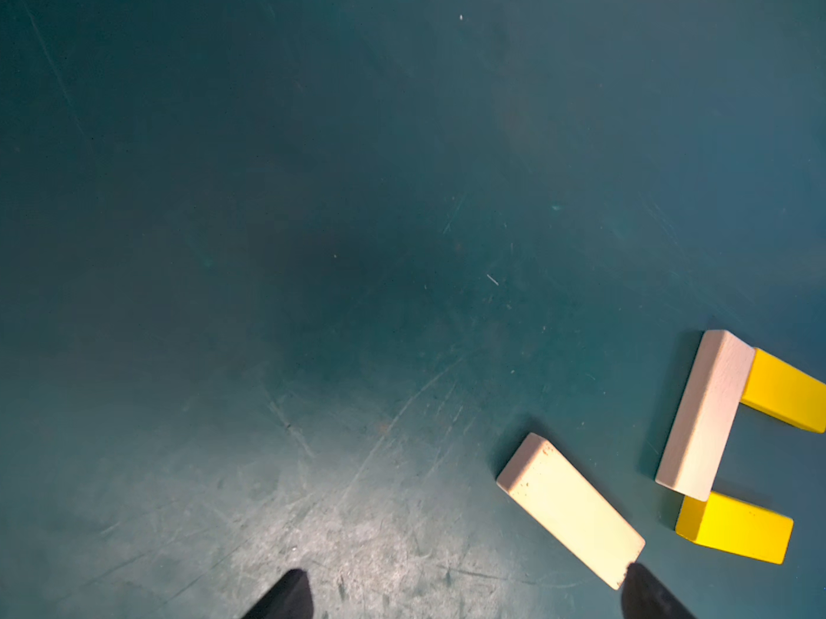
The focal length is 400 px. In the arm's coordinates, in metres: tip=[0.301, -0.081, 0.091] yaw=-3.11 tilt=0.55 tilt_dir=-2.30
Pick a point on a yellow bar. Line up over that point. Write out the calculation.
Yellow bar: at (729, 525)
Spot straight below the gripper: (398, 439)
Error right in the picture: about 0.190 m
Error up in the picture: about -0.071 m
Picture right, in the arm's axes = (cos(yaw), sin(yaw)) = (cos(-3.11), sin(-3.11)) = (-1.000, -0.032)
Picture up, in the arm's axes = (-sin(yaw), cos(yaw)) = (0.032, -1.000)
Move = error right * picture right + error up * picture up = 0.190 * (-1.000, -0.032) + (-0.071) * (0.032, -1.000) = (-0.192, 0.065) m
Goal = tip + move = (0.301, -0.081) + (-0.192, 0.065) = (0.109, -0.016) m
Distance to move = sqrt((-0.192)^2 + 0.065^2) = 0.203 m
Already lined up (within 0.02 m)? 0.203 >= 0.02, so no
